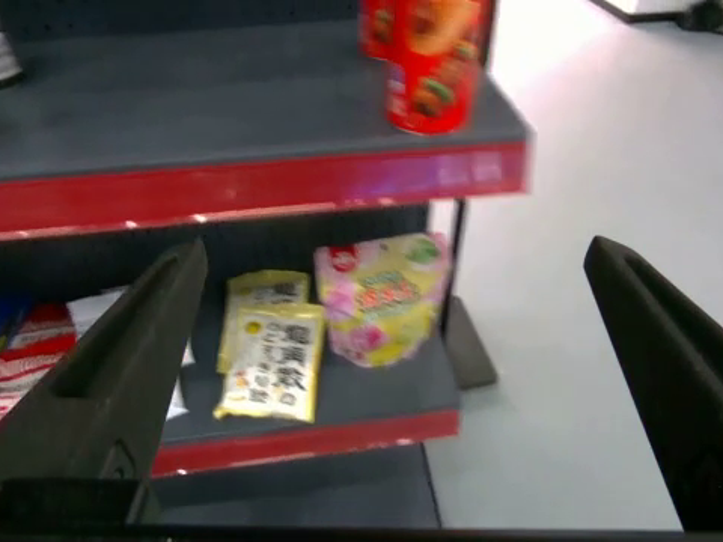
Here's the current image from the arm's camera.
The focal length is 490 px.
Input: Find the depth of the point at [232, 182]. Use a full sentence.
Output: Measured from the camera, the point at [232, 182] is 36.2 cm away.
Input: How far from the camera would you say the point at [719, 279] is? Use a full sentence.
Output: The point at [719, 279] is at a depth of 166.2 cm.
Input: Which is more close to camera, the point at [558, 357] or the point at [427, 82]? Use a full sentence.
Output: Between the point at [558, 357] and the point at [427, 82], the one closer to the camera is the point at [427, 82].
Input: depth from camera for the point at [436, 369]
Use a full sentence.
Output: In this image, the depth of the point at [436, 369] is roughly 73.5 cm.
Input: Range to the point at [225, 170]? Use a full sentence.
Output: In this image, the depth of the point at [225, 170] is roughly 35.9 cm.
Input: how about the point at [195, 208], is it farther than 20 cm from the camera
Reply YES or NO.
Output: YES
